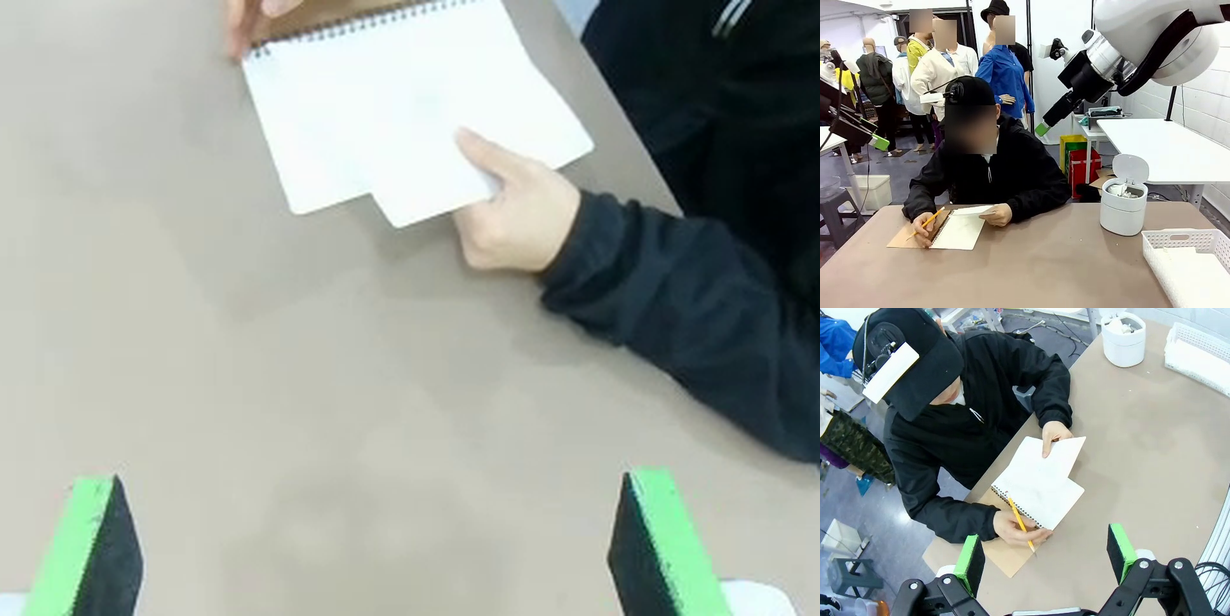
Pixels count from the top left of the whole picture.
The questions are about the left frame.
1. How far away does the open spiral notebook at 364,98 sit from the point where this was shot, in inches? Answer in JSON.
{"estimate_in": 24.0}
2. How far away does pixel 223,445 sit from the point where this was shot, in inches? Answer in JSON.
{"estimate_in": 20.8}
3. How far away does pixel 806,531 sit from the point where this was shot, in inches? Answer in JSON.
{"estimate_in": 21.0}
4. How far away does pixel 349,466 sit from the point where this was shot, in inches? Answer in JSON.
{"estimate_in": 20.9}
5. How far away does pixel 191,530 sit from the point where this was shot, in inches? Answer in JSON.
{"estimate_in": 20.1}
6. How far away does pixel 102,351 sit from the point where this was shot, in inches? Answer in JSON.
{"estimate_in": 21.3}
